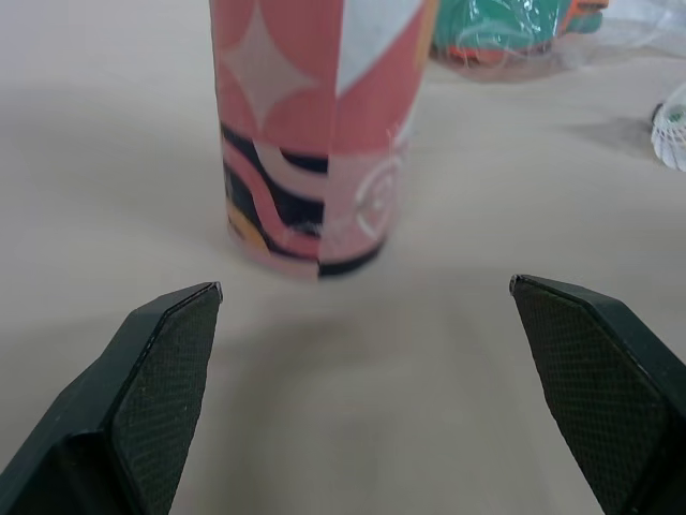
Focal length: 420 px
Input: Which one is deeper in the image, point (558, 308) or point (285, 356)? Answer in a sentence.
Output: Point (285, 356) is the farther one.
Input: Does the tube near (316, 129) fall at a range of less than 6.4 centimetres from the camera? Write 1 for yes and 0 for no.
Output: 0
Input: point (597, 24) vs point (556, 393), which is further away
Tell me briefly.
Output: Looks like point (597, 24).
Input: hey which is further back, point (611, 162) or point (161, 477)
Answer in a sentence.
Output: It's point (611, 162).
